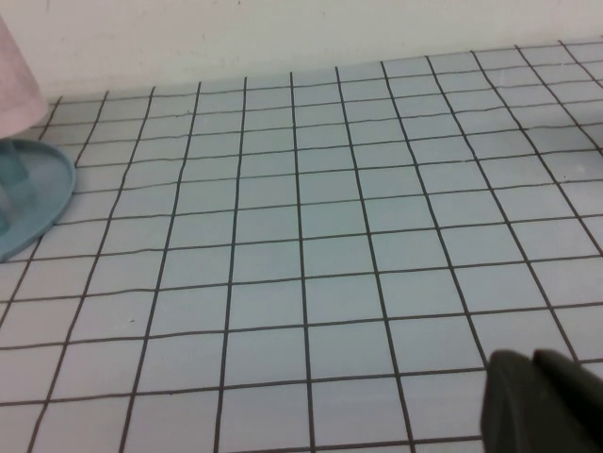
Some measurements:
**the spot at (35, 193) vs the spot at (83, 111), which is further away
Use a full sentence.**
Comparing how far the spot at (35, 193) and the spot at (83, 111) are from the camera, the farther is the spot at (83, 111).

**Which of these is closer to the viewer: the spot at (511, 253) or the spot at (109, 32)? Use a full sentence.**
Between the spot at (511, 253) and the spot at (109, 32), the lens is nearest to the spot at (511, 253).

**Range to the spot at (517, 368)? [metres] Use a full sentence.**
Relative to the camera, the spot at (517, 368) sits at a depth of 0.102 m.

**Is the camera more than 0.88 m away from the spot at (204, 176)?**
No

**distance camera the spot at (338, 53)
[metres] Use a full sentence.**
The depth of the spot at (338, 53) is 0.613 m.

